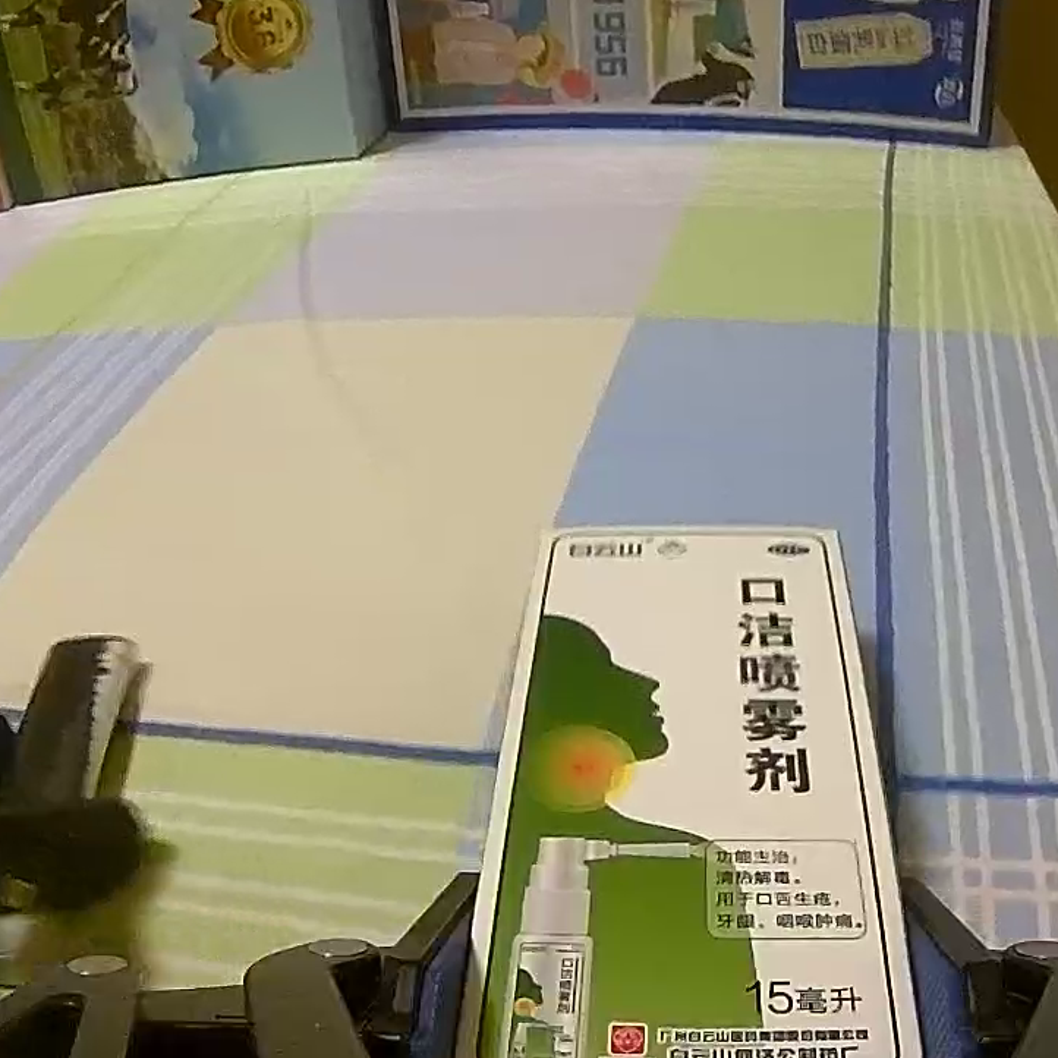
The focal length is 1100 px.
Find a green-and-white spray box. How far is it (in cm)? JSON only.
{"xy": [686, 1010], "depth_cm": 11.2}
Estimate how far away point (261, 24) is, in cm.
40.6
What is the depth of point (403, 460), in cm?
27.8
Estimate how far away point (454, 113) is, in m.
0.470
